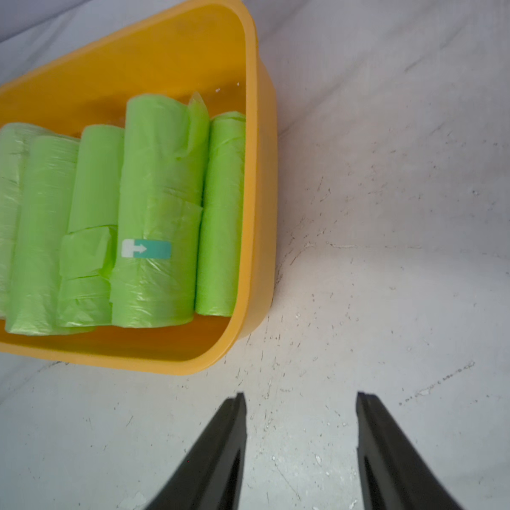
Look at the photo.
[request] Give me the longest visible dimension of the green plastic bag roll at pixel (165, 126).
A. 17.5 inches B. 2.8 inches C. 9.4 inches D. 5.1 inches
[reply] D. 5.1 inches
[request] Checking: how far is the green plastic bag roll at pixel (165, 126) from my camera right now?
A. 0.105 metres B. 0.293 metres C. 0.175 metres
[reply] C. 0.175 metres
